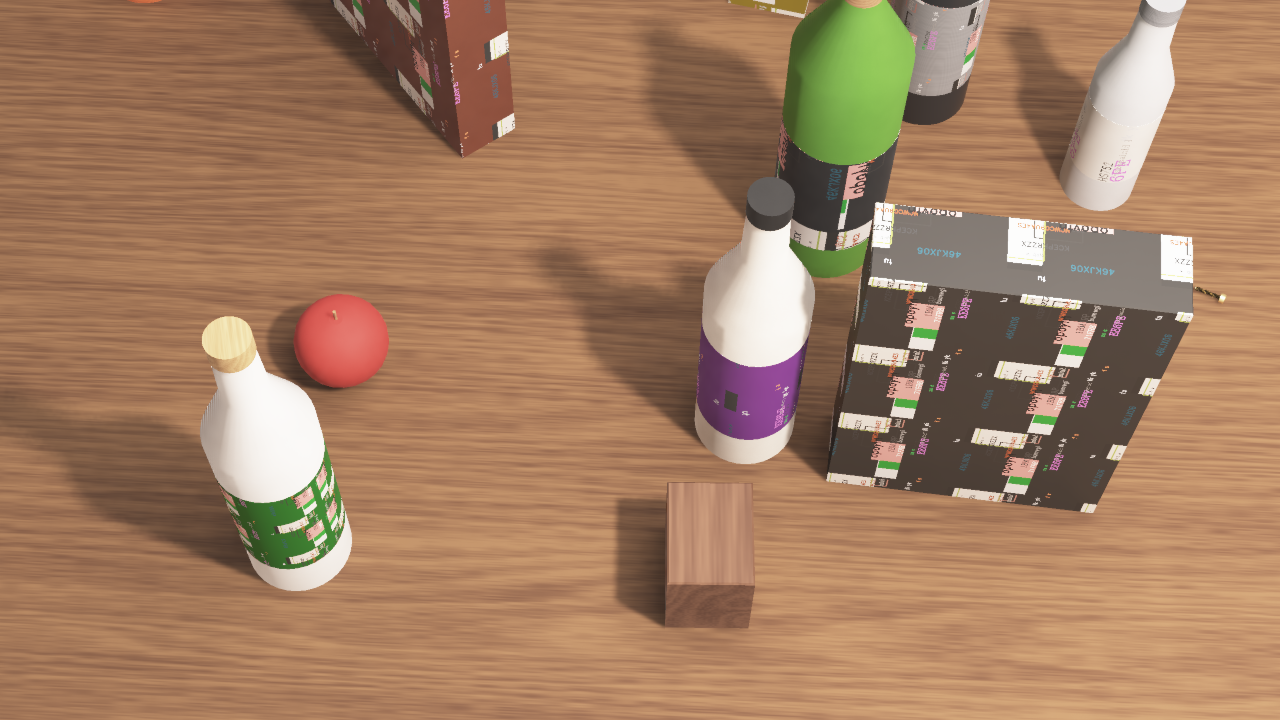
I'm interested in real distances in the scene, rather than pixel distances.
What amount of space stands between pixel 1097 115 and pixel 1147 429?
245 mm

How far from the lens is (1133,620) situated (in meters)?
1.380

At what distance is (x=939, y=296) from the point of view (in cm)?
119.1

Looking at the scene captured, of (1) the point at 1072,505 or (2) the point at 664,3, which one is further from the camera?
(2) the point at 664,3

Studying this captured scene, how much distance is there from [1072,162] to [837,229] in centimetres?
21.8

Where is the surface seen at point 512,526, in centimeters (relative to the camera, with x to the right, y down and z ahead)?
(-9.5, 12.4, 141.3)

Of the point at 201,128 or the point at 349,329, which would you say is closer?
the point at 349,329

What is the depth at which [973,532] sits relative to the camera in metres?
1.414

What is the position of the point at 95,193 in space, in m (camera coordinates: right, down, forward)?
(-0.445, -0.136, 1.557)

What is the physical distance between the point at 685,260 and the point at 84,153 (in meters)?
0.507

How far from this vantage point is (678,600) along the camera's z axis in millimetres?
1329

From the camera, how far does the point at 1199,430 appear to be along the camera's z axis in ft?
4.782

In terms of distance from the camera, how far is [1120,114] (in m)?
1.448

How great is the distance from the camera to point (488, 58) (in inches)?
58.82

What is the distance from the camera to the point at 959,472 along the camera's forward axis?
1393 millimetres

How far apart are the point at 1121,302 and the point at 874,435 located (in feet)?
0.797
